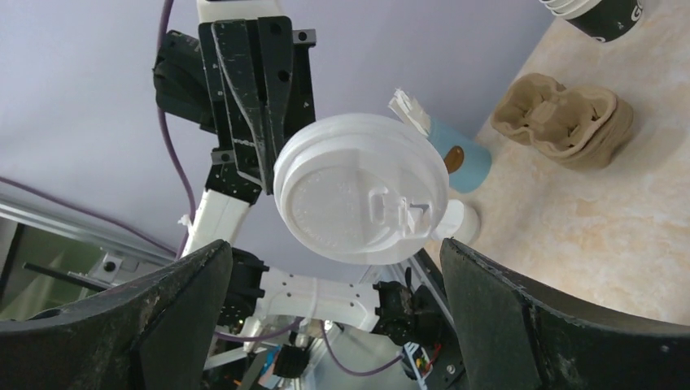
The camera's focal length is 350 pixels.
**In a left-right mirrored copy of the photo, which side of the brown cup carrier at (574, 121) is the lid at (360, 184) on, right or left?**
Right

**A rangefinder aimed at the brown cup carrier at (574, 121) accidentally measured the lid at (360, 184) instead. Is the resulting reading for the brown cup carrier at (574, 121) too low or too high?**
Too low

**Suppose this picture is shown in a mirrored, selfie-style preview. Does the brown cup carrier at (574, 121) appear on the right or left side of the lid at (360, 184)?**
Left

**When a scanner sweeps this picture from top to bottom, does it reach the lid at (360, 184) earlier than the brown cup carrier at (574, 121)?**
No

